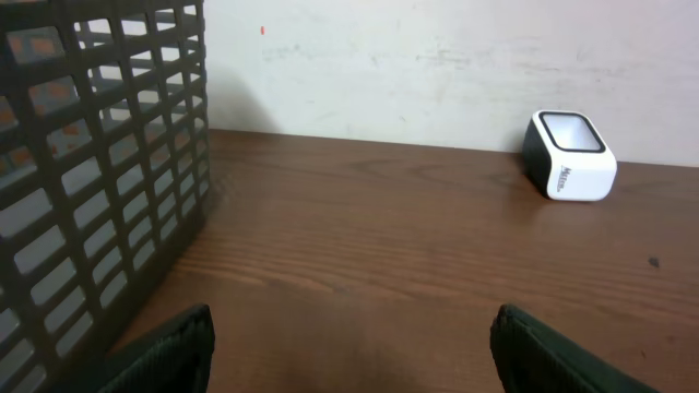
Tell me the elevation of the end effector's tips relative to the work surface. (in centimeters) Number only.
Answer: 16.5
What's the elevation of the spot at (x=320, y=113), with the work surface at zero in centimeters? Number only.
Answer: 4.2
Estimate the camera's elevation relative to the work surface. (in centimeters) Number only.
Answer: 24.4
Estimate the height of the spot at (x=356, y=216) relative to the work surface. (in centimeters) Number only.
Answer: 0.0
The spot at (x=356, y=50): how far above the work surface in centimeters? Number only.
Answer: 14.7
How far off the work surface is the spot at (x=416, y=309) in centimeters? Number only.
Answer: 0.0
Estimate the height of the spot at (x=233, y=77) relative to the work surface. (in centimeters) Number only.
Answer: 9.1
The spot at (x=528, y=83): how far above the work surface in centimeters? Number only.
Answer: 11.7
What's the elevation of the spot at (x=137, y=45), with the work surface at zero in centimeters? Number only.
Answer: 20.1
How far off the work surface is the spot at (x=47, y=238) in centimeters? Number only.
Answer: 12.3
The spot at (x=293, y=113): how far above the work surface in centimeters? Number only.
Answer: 3.8
